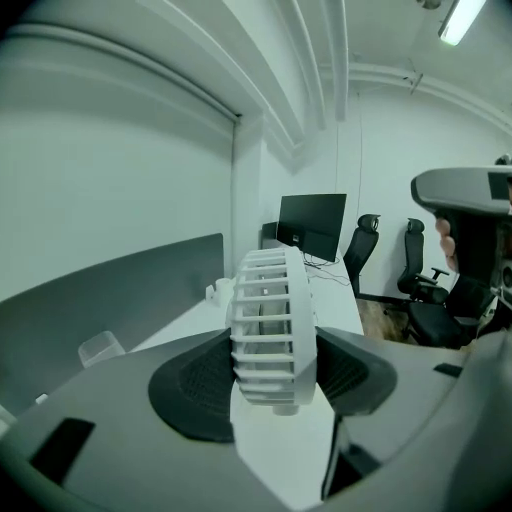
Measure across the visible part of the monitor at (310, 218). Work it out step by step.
Real span ~ 35.1 cm
Edges: (305, 252), (314, 195)
Span in the image = sqrt((314 - 305)**2 + (252 - 195)**2) = 58 px
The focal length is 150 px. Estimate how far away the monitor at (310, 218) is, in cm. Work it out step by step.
Distance = focal length * real span / span in the image = 150 * 35.1 / 58 = 90.8 cm
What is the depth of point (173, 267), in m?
0.39
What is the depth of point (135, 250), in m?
0.46
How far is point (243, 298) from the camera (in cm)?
9.2
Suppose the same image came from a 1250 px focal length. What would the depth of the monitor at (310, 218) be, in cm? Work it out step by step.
Distance = focal length * real span / span in the image = 1250 * 35.1 / 58 = 756.5 cm
